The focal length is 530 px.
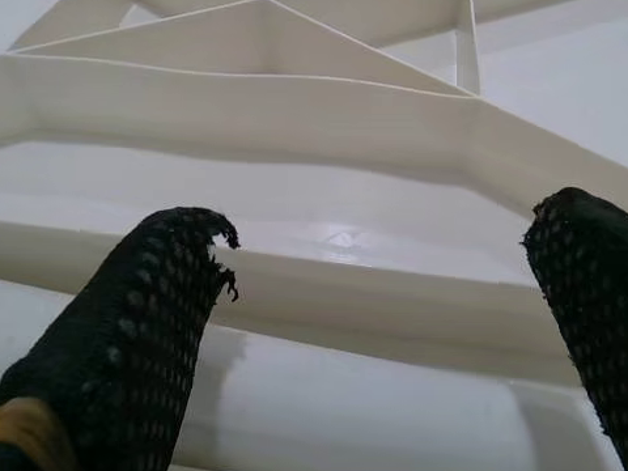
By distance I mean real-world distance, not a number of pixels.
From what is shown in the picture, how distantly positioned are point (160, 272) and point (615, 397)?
0.215 ft

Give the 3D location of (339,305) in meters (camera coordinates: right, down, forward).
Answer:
(0.006, 0.017, 0.133)

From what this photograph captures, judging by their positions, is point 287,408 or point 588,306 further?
point 287,408

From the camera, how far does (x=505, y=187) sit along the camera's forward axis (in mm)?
171

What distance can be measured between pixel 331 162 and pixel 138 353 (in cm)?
12.5

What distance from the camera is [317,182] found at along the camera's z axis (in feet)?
0.578

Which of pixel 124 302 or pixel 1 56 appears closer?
pixel 124 302

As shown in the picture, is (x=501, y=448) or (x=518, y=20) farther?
(x=518, y=20)

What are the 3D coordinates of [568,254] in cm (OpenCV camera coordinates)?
(4.1, 0.3, 8.5)

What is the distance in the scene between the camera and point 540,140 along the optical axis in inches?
5.99

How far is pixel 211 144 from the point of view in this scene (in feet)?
0.619

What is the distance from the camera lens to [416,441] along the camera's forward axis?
112mm

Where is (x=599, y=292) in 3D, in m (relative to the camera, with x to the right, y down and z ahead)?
(0.041, 0.008, 0.076)

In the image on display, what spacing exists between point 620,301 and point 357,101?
111mm

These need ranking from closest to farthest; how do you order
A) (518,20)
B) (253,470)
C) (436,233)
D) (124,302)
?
(124,302)
(253,470)
(436,233)
(518,20)

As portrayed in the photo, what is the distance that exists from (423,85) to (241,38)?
3.06 inches

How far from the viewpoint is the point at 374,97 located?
163 mm

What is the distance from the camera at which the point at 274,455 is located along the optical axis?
0.365 feet

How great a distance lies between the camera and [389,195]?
17.2 centimetres

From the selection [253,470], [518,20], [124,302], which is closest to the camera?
[124,302]

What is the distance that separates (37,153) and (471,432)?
166mm

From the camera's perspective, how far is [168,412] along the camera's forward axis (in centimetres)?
7.4
